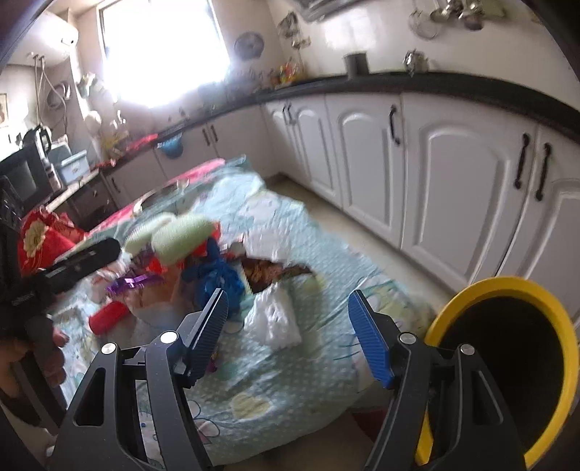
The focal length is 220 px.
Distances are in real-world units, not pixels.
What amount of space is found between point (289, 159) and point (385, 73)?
0.875 meters

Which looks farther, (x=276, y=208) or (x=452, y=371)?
(x=276, y=208)

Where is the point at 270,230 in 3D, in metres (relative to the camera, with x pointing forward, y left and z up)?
(0.247, 0.020, 0.008)

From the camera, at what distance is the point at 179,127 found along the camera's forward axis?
1276 millimetres

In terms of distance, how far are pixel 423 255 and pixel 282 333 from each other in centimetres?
73.7

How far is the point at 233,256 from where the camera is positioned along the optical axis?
28.0 centimetres

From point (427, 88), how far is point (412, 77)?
5.0cm

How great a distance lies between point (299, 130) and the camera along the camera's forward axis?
44.82 inches

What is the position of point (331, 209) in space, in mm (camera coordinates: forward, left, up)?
(1310, -259, 172)

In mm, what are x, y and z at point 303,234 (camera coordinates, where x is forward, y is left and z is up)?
(288, -19, 4)

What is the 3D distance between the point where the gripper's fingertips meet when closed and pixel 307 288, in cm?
9.6

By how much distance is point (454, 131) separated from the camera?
38.0cm

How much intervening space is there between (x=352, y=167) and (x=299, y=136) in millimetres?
456

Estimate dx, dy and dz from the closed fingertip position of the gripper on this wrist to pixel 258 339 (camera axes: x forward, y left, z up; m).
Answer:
(0.024, 0.023, -0.039)

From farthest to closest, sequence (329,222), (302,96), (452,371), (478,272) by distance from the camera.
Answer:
(329,222) → (302,96) → (478,272) → (452,371)

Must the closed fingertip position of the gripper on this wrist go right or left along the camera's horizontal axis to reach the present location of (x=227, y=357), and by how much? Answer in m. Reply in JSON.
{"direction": "left", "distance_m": 0.056}

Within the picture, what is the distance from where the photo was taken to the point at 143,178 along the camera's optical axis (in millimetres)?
1310

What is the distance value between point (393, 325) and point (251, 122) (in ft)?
5.493

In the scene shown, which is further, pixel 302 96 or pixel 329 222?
pixel 329 222

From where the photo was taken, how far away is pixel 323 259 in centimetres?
24.9

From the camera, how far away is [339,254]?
0.250m

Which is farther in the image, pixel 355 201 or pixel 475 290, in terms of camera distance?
pixel 355 201

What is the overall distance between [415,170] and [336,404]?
65.3cm

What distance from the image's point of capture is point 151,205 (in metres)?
0.517

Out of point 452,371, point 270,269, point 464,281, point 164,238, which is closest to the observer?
point 452,371

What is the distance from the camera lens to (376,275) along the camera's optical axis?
22.4 cm

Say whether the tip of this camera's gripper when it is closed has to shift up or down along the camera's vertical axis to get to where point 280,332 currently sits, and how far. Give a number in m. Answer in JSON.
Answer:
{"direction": "down", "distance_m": 0.033}
